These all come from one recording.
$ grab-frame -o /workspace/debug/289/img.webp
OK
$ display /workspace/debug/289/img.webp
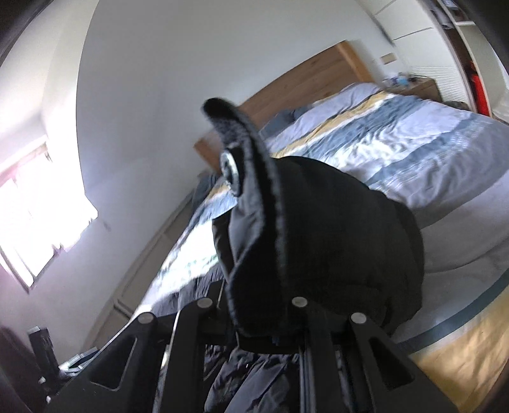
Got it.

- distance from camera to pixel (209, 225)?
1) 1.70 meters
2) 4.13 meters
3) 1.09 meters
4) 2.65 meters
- 3
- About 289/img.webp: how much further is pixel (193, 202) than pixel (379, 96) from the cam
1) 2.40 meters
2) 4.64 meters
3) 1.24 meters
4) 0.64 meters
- 3
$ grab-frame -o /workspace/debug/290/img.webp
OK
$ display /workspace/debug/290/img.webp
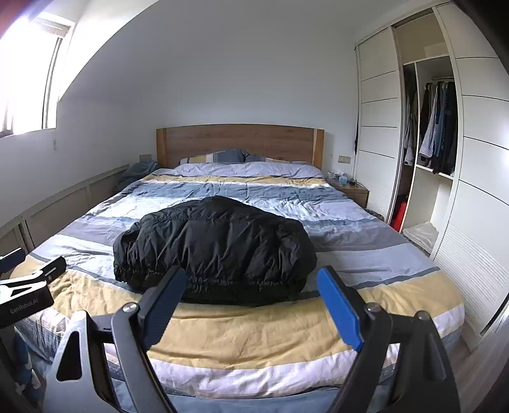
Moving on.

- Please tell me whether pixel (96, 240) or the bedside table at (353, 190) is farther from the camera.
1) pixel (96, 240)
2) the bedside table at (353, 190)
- 2
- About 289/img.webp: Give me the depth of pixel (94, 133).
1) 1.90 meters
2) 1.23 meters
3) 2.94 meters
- 2
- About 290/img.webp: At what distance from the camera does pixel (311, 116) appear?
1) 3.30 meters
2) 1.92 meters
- 2
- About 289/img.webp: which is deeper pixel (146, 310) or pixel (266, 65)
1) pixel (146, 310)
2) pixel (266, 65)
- 2
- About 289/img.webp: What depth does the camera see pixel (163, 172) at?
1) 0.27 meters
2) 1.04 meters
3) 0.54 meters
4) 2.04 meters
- 4
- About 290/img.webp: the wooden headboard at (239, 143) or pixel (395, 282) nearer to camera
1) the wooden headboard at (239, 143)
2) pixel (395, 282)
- 2
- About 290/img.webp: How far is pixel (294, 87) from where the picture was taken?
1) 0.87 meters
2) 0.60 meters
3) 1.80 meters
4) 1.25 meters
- 3
